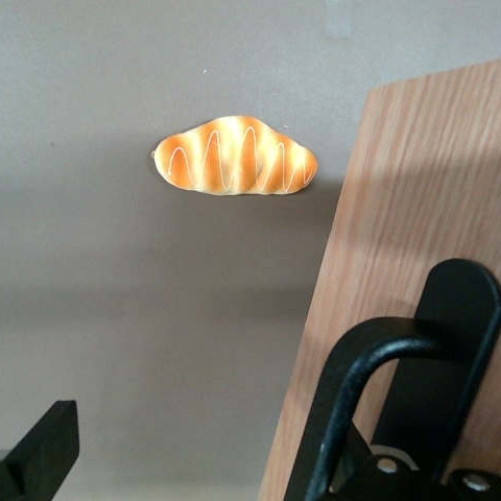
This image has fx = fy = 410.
closer: the striped bread roll or the slim black bar handle	the slim black bar handle
the striped bread roll overall length	133 mm
the striped bread roll width across	61 mm
